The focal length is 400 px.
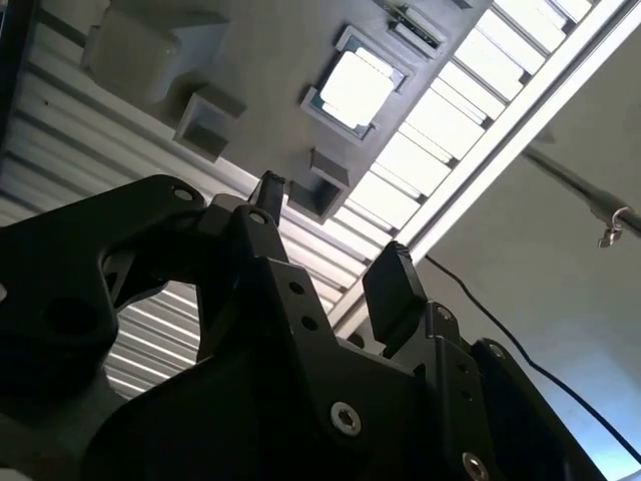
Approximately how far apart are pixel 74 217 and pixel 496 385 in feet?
0.346

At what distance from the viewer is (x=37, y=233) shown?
7.1 cm

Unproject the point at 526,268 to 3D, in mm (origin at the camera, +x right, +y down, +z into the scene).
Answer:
(719, 98, 1370)

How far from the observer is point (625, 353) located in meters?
1.584

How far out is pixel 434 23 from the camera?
270 millimetres

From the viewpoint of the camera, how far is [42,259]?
67 millimetres

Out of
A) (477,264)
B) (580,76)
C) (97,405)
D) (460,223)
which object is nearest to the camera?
(97,405)

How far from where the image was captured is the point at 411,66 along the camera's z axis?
284 millimetres

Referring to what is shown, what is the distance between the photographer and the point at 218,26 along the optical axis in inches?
9.80

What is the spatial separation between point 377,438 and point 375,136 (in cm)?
27.4

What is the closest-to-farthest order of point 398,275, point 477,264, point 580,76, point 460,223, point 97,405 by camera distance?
point 97,405, point 398,275, point 580,76, point 460,223, point 477,264

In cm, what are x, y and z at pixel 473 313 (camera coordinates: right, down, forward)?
(57.3, 27.4, 147.6)

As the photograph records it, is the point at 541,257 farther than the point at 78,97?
Yes

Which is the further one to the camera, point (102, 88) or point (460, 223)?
point (460, 223)

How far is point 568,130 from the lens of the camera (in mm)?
1125

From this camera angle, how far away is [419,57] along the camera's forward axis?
281 millimetres

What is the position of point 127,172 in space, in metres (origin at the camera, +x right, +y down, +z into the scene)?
(-0.163, -0.057, 0.335)

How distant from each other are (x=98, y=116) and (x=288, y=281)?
300 mm

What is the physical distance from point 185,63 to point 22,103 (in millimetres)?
182

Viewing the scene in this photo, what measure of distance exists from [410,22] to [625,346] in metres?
1.841

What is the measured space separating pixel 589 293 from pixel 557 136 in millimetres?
641

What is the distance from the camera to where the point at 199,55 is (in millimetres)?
238

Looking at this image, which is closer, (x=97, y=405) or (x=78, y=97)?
(x=97, y=405)
